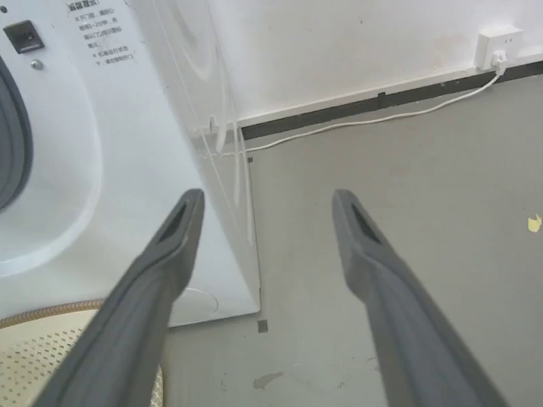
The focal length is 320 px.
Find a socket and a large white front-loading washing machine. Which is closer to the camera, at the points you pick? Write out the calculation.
Socket: at (500, 39), depth ≈ 77.6 cm
Large white front-loading washing machine: at (72, 26), depth ≈ 22.8 cm
Depths: 22.8 < 77.6
Closer: large white front-loading washing machine
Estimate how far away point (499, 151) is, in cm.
69.7
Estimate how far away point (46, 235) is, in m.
0.388
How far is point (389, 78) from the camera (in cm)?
84.4
